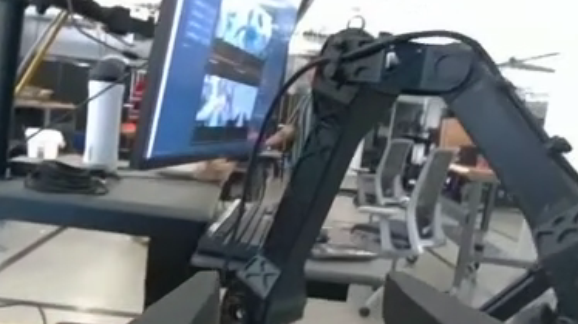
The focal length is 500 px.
* **depth of the point at (13, 227):** 379 centimetres.
* **closest to lens, the point at (141, 128) or the point at (530, 27):** The point at (141, 128).
* **the point at (189, 259) to the point at (161, 176) straight line:** 35 centimetres.
